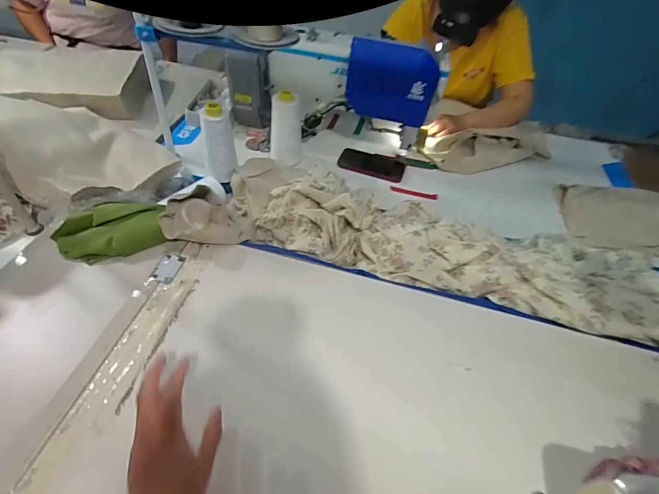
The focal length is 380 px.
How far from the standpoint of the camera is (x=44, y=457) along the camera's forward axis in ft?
1.447

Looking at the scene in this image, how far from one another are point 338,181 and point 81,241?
48.7 centimetres

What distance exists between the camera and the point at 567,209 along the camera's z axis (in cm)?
90.6

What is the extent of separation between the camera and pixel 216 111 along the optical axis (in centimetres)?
75.4

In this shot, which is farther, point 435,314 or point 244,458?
point 435,314

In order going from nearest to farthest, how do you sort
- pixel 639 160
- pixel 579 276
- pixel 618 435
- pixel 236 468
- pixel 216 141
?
pixel 236 468 → pixel 618 435 → pixel 579 276 → pixel 216 141 → pixel 639 160

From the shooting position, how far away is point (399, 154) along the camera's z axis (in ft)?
3.272

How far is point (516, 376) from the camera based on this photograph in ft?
1.833

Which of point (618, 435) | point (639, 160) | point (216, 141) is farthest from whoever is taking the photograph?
point (639, 160)

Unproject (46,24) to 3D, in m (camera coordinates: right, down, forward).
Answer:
(-1.214, -0.954, 1.611)

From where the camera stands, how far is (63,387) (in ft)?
1.638

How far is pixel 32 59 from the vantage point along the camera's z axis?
1042 mm

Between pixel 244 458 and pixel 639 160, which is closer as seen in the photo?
pixel 244 458

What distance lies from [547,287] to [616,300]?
0.344 ft

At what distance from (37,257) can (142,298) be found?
8.84 inches

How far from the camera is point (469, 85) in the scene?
1.205 meters

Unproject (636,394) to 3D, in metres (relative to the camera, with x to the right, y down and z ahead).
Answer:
(0.450, 0.216, 0.551)

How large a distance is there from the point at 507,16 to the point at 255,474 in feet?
4.028

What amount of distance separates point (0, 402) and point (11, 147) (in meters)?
0.490

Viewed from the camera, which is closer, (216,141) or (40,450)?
(40,450)

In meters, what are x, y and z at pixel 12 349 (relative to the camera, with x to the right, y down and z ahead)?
(-0.452, 0.146, 0.534)

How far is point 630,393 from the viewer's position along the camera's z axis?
551mm

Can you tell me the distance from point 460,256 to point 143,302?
1.803ft
